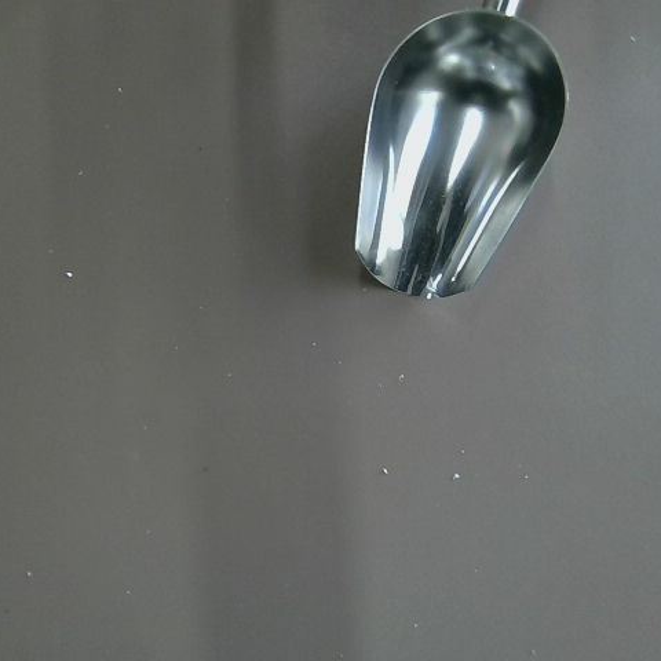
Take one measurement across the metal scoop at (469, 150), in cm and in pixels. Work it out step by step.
Real span ≈ 9.3 cm
Opposite edges: (374, 103), (533, 182)
Span in pixels = √((533 - 374)² + (182 - 103)²) = 178 px
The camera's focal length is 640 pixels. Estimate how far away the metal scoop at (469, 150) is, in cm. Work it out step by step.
Depth = focal length × real span / span in pixels = 640 × 9.3 / 178 = 33.4 cm
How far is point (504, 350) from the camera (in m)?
0.359
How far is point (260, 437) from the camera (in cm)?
37.7
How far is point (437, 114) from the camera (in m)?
0.344
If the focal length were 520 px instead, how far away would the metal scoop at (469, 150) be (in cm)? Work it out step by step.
Depth = focal length × real span / span in pixels = 520 × 9.3 / 178 = 27.2 cm
